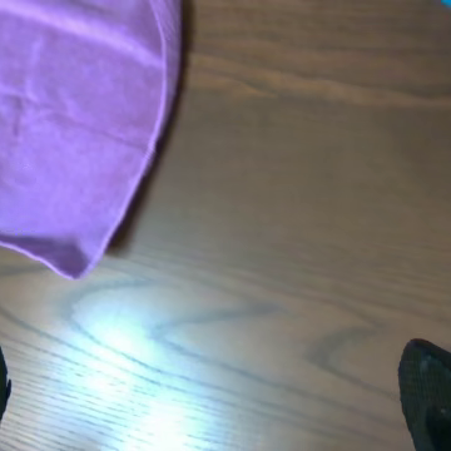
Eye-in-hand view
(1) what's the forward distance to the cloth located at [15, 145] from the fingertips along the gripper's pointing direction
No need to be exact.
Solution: roughly 326 mm
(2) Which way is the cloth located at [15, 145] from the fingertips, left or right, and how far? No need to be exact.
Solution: 183 mm to the left
